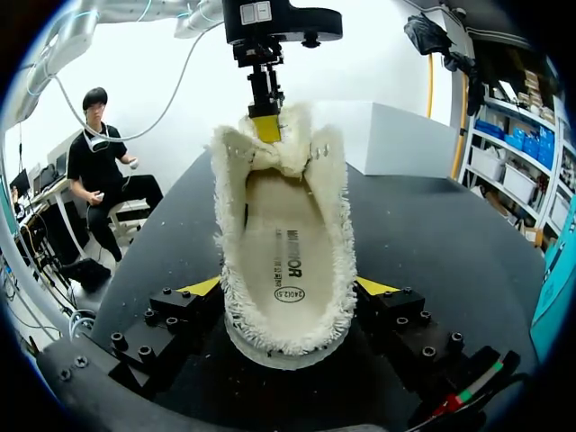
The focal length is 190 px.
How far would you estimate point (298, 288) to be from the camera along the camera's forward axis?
0.340 feet

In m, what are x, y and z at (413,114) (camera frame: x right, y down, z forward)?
(0.247, -0.197, 0.280)

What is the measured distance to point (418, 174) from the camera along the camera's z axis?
0.360 m

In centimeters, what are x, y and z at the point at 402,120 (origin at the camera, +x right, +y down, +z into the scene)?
(21.8, -18.0, 28.5)

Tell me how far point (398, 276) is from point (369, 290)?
7.4 cm

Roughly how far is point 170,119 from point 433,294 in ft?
5.717

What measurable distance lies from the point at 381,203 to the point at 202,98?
4.942 feet

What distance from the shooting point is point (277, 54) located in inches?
4.51

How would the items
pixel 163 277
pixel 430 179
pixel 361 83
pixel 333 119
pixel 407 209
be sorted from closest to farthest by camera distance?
pixel 163 277
pixel 407 209
pixel 430 179
pixel 333 119
pixel 361 83

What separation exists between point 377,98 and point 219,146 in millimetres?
1764

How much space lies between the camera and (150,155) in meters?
1.300

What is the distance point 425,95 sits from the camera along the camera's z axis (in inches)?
50.57

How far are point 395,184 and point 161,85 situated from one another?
1.711m

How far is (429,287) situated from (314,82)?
5.181 ft

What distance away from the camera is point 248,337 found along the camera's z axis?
6.5cm

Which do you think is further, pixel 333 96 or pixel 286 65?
pixel 333 96

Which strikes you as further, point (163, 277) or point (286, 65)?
point (286, 65)

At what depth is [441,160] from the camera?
34.9 centimetres

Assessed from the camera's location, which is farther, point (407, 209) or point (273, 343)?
point (407, 209)

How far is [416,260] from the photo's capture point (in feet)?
0.493

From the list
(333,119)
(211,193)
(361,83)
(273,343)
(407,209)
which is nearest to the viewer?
(273,343)

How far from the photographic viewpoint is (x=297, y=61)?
1.135 m

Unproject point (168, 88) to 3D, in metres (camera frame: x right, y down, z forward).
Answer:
(-0.960, -0.998, 1.040)
